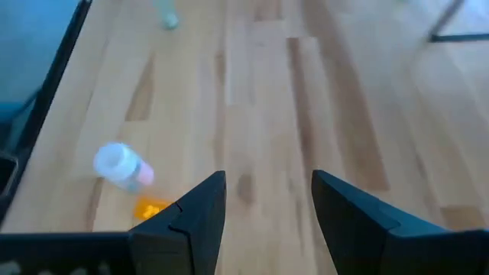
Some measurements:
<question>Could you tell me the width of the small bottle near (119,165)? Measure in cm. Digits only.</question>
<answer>3.3</answer>
